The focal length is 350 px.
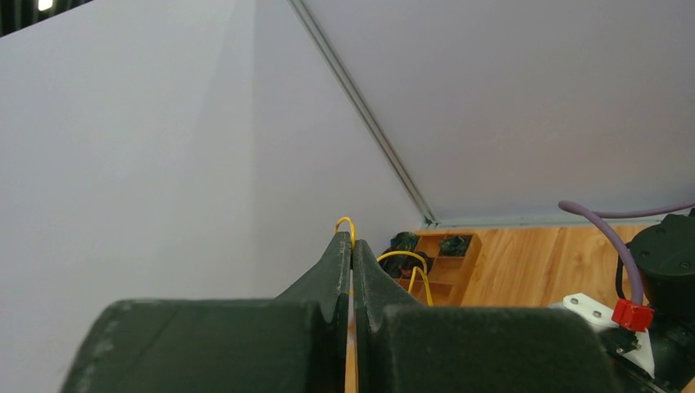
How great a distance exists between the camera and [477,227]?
1.083 meters

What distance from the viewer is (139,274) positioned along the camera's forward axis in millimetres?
626

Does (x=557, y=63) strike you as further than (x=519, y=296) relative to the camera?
No

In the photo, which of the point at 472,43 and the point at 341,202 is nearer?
the point at 472,43

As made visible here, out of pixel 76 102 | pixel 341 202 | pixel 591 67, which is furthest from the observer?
pixel 341 202

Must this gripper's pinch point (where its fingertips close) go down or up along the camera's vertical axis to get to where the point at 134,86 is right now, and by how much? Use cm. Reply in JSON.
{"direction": "up", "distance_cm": 22.5}

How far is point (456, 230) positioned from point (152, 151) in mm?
833

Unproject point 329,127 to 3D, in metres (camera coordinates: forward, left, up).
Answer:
(0.953, 0.066, 0.196)

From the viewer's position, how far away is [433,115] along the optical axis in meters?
0.943

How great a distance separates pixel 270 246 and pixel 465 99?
0.586 metres

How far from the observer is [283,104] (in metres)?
0.858

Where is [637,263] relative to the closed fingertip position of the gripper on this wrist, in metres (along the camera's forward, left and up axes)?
(0.143, -0.238, -0.034)

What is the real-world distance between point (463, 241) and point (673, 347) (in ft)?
2.150

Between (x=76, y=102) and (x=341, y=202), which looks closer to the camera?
(x=76, y=102)

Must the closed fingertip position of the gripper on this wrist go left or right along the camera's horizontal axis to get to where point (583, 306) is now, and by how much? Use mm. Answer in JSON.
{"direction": "right", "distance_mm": 190}

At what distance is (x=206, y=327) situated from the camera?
0.108 ft

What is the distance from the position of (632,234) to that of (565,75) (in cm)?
37.1

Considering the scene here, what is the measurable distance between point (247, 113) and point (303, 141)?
159 mm

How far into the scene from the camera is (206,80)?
72.8cm

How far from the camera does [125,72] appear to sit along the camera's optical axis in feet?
2.051

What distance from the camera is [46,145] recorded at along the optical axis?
1.781 ft

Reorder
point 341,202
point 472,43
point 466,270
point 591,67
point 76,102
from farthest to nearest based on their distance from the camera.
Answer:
point 341,202, point 466,270, point 472,43, point 591,67, point 76,102

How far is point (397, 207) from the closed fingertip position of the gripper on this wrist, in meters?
0.997

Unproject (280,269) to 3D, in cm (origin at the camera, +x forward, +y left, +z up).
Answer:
(82.7, 17.1, -16.3)

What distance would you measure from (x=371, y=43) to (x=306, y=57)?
0.563ft

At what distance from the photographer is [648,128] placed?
70.3cm

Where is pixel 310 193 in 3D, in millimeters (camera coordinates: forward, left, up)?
(899, 110, 17)
